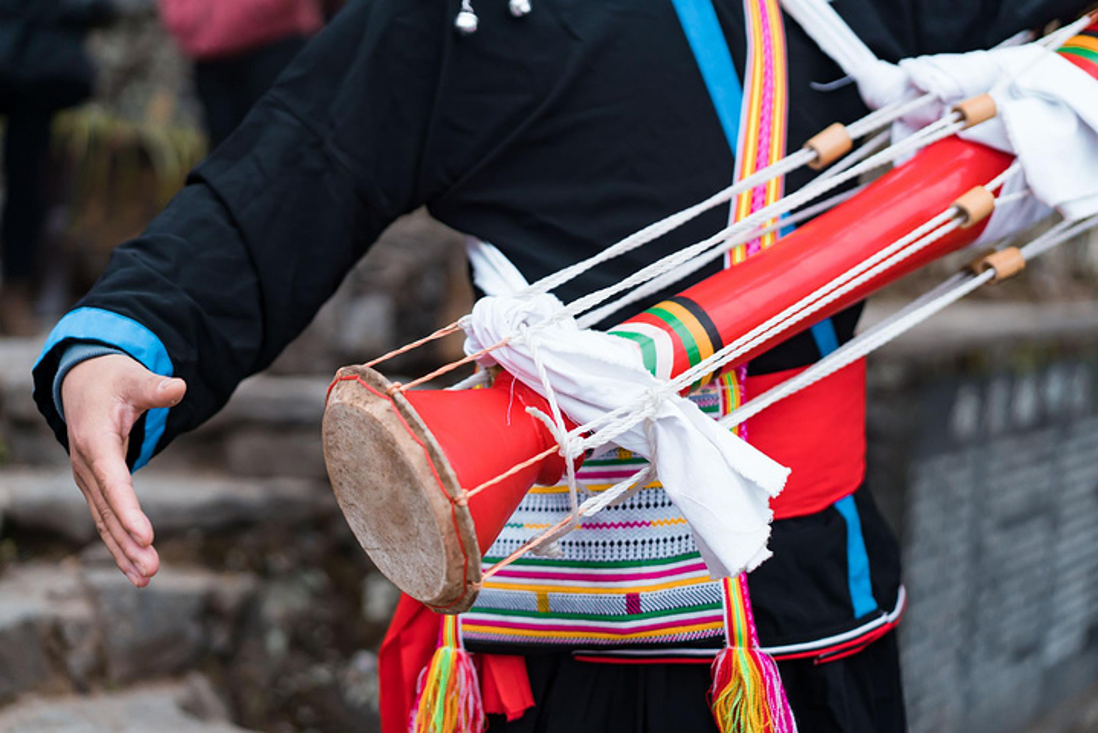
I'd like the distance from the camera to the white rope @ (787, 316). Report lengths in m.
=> ~1.30 metres
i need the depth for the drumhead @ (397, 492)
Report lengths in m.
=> ~1.14 metres
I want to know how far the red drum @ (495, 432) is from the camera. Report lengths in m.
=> ~1.18 metres
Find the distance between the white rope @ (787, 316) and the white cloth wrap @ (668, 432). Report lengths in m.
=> ~0.17 metres
